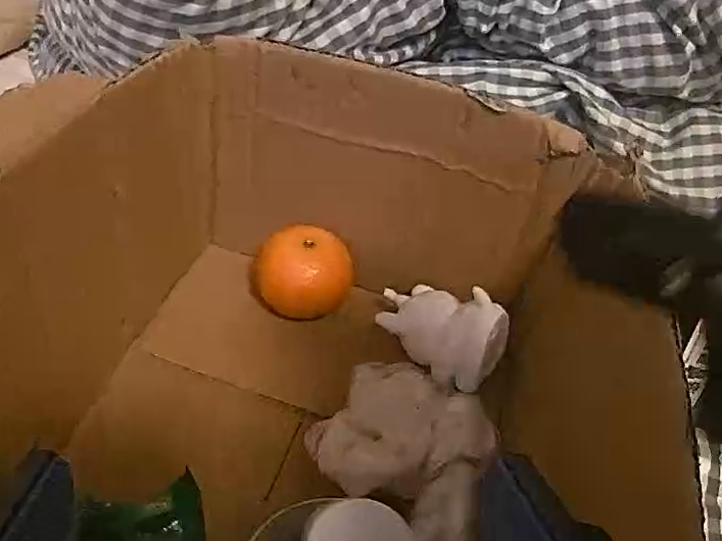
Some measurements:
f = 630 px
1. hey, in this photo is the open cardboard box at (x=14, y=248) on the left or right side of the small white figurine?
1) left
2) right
1)
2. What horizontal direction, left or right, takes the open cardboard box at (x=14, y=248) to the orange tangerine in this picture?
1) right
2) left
1)
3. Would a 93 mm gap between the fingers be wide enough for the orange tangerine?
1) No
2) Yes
2)
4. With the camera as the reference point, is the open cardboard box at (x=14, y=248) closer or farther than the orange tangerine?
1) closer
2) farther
1)
